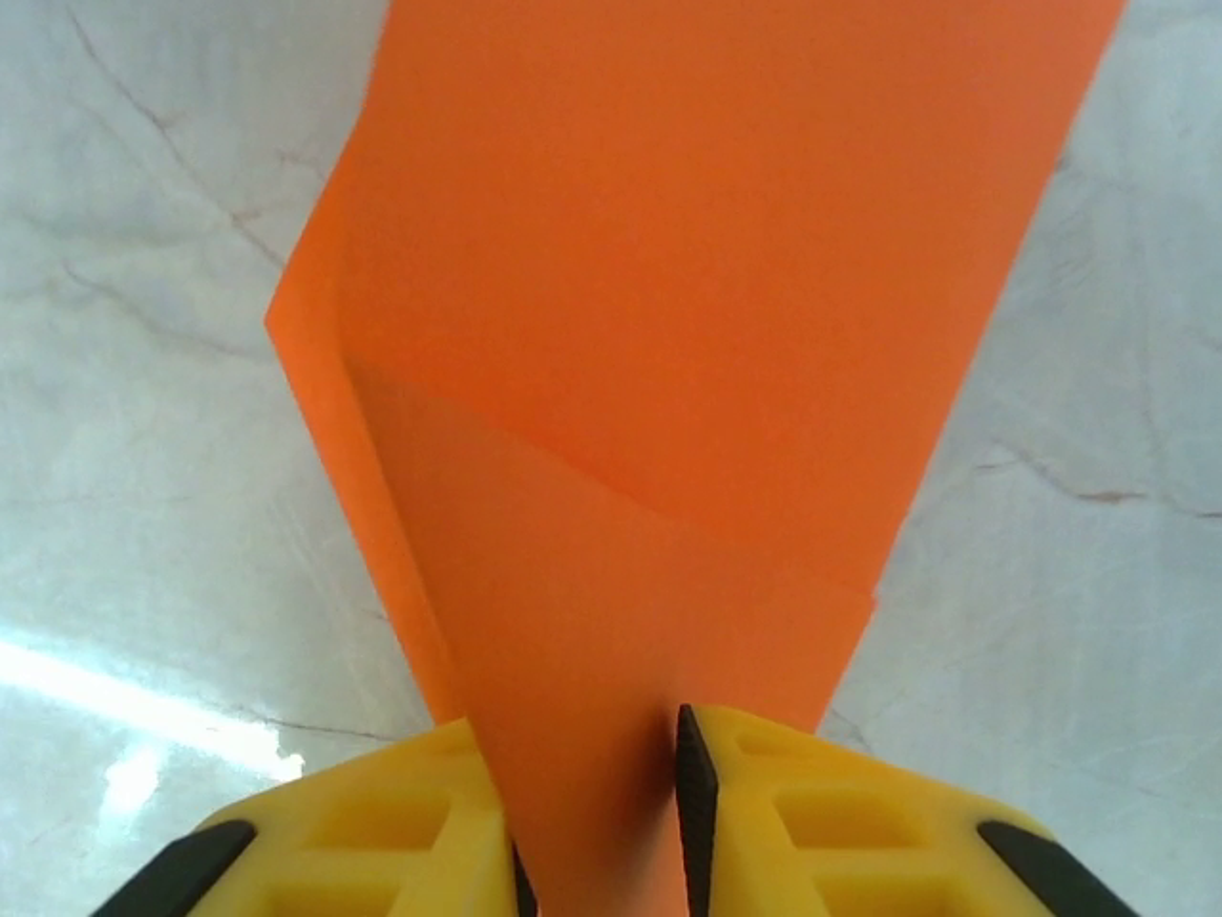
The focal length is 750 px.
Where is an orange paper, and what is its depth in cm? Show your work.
Location: (646, 276)
Opposite edges: (304, 238), (913, 490)
Apparent span = sqrt((913 - 304)**2 + (490 - 238)**2) = 659 px
Actual span ~ 9.5 cm
Distance from the camera = focal length * actual span / apparent span = 750 * 9.5 / 659 = 10.8 cm
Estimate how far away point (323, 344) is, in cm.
9.9
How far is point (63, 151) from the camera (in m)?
0.09
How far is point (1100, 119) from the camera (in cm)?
11.8
